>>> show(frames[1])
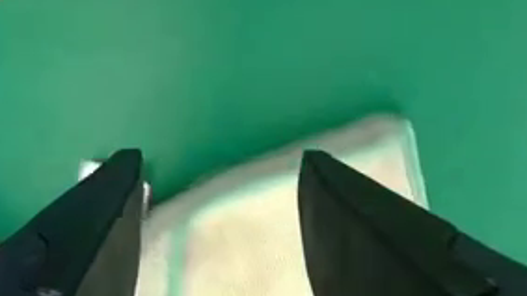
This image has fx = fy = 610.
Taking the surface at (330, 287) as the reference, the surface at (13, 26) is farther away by 14.6 cm.
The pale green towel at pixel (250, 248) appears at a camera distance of 27.3 cm.
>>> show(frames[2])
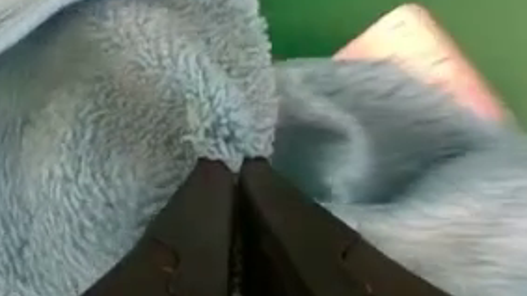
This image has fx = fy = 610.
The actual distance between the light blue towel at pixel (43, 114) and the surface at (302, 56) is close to 7.1 cm.
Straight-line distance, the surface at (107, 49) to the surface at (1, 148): 3.1 cm.
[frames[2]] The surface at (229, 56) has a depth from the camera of 11.7 cm.
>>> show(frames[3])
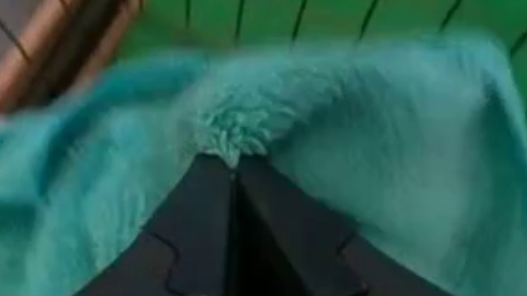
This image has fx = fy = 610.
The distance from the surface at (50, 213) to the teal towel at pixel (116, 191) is 1.8 cm.
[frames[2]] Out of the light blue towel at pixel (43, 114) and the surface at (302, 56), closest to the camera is the light blue towel at pixel (43, 114).
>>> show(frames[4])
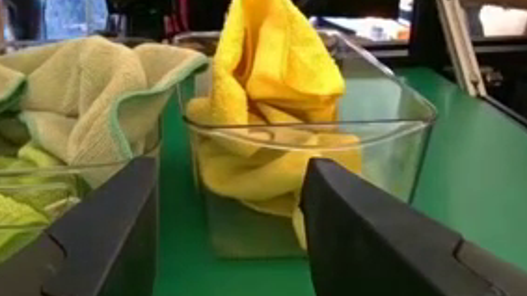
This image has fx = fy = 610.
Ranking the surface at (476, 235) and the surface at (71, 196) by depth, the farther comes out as the surface at (476, 235).
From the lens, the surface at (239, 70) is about 46.2 cm away.
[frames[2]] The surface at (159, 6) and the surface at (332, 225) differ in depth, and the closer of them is the surface at (332, 225).
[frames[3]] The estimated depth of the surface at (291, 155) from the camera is 11.0 cm.
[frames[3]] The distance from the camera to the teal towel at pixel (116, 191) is 11.8 cm.
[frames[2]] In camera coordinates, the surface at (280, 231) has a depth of 7.7 cm.
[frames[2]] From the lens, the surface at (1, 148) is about 12.0 cm away.
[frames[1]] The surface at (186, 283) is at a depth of 26.8 cm.
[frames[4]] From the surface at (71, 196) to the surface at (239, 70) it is 19.0 cm.
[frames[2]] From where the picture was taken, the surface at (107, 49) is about 11.7 cm away.
